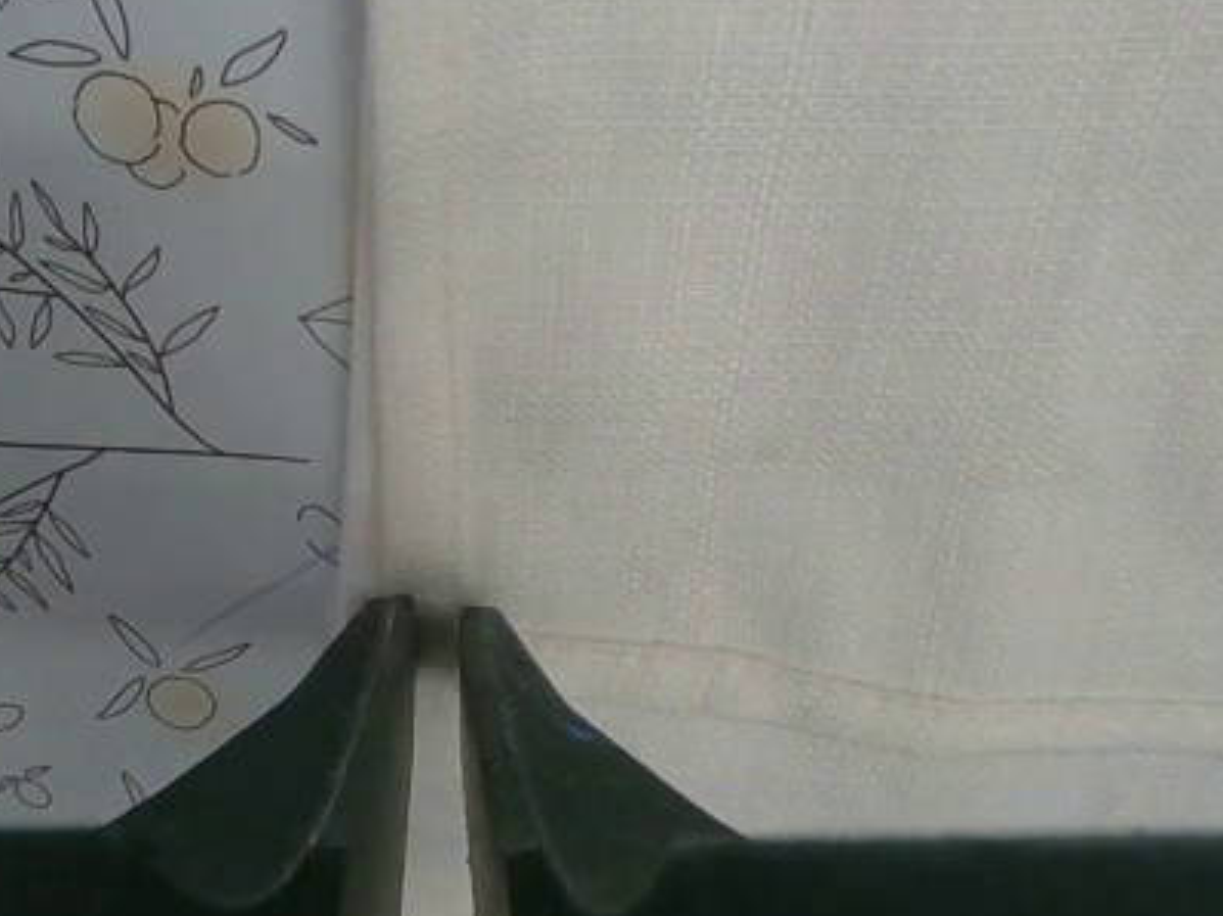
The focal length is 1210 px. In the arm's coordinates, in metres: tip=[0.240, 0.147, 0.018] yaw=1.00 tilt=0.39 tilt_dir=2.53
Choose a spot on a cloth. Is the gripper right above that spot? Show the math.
Cloth: at (908, 255)
Where the gripper would land: (433, 607)
Offset right in the image ≈ 0.052 m
Offset up in the image ≈ 0.047 m
Image right, in the arm's axes = (cos(yaw), sin(yaw)) = (cos(1.00), sin(1.00)) = (0.540, 0.841)
Image up, in the arm's axes = (-sin(yaw), cos(yaw)) = (-0.841, 0.540)
Move = offset right · image right + offset up · image up = 0.052 · (0.540, 0.841) + 0.047 · (-0.841, 0.540) = (-0.011, 0.069) m
Target = tip + move = (0.240, 0.147) + (-0.011, 0.069) = (0.229, 0.216) m
Distance to move = √((-0.011)² + 0.069²) = 0.070 m
Lined up (within 0.02 m)? 0.070 ≥ 0.02, so no
